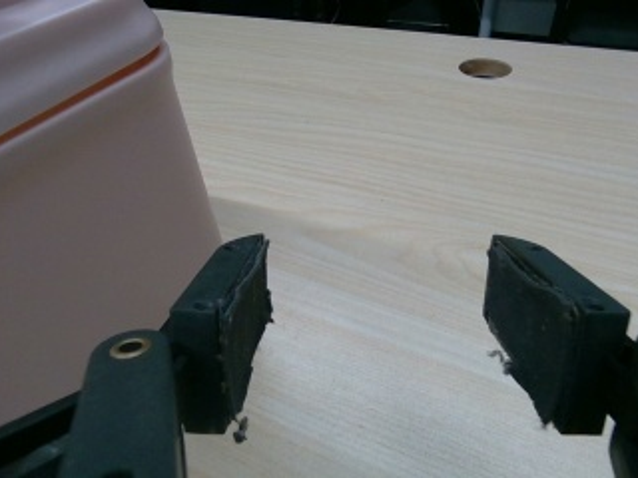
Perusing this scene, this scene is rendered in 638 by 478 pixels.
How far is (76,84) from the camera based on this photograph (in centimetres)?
11.2

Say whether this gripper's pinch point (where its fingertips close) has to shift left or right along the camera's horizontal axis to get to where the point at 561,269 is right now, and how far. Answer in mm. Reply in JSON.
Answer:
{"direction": "right", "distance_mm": 33}

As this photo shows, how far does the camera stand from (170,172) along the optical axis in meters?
0.147

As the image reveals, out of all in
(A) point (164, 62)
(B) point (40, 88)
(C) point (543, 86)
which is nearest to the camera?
(B) point (40, 88)

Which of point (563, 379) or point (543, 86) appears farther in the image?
point (543, 86)

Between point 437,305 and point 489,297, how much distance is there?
0.368 feet

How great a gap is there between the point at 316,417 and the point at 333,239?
105mm

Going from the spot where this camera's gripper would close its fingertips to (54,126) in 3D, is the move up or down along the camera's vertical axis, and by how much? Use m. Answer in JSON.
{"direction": "up", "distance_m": 0.036}

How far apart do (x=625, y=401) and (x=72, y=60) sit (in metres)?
0.139

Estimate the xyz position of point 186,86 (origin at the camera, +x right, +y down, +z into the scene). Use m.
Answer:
(-0.130, -0.151, 0.433)

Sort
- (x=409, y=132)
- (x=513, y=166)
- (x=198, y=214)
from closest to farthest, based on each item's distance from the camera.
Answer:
(x=198, y=214)
(x=513, y=166)
(x=409, y=132)

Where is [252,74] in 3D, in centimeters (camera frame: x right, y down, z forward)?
(-6.7, -16.7, 44.2)

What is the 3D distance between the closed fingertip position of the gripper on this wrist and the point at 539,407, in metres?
0.049

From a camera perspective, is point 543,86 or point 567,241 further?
point 543,86

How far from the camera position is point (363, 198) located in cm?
27.9

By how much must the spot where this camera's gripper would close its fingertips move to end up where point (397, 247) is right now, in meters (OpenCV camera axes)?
(0.030, -0.003, 0.132)

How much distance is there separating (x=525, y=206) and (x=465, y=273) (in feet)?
0.236

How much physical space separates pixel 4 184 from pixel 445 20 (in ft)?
7.350

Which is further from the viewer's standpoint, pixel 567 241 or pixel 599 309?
pixel 567 241

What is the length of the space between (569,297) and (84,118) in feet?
0.388

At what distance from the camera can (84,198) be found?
0.120 meters

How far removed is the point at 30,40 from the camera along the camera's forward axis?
10.4cm

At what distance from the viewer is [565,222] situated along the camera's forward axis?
0.246 meters

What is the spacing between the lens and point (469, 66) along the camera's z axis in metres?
0.427

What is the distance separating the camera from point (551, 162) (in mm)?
290

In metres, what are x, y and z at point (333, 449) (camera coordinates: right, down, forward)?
(0.006, 0.082, 0.167)

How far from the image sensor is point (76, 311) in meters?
0.128
